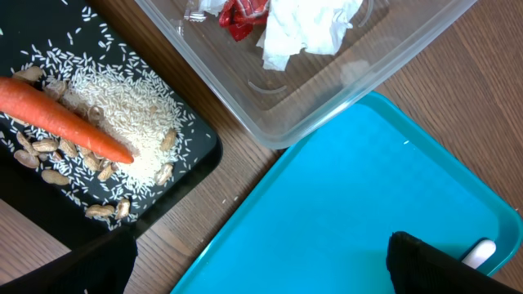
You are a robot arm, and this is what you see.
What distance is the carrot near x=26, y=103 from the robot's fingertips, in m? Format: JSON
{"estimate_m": 0.251}
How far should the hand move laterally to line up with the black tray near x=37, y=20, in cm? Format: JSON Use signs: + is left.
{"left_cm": 20.2}
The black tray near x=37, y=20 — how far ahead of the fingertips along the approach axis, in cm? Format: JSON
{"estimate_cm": 19.1}
